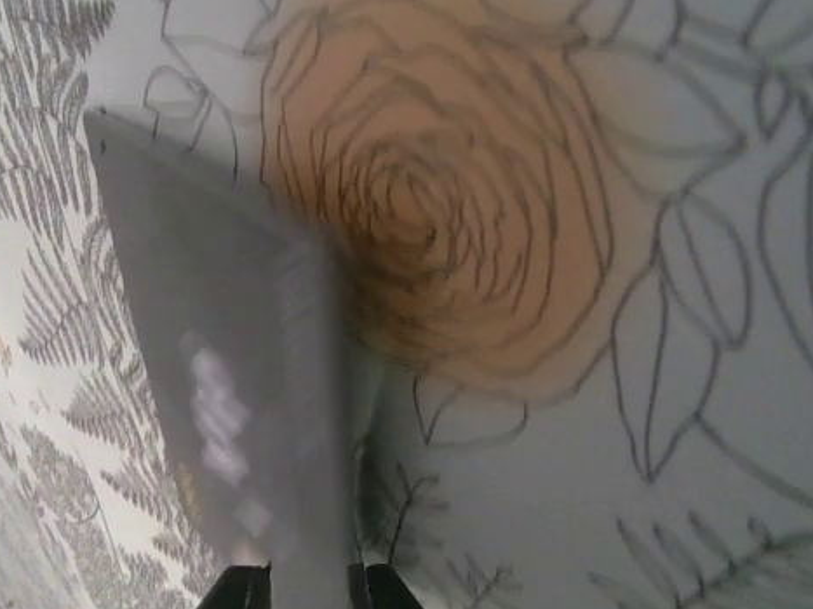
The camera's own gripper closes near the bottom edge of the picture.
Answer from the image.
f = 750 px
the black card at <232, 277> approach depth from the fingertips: 0.6 inches.
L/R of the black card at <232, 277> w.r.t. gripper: Left.
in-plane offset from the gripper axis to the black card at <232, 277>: 0.4 inches left, then 1.5 inches up.
